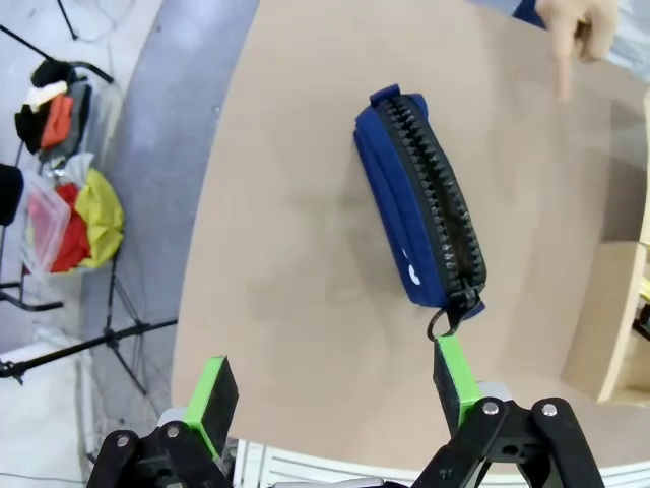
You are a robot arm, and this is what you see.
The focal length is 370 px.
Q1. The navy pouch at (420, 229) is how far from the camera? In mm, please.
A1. 296 millimeters.

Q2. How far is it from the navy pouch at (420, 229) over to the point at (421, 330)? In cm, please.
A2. 14.3 centimeters.

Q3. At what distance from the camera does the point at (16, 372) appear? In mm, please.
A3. 544 millimeters.

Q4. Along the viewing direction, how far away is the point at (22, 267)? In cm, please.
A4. 110.6 centimeters.

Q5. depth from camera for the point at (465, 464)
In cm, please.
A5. 7.3 centimeters.

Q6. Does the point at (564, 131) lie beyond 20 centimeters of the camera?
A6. Yep.

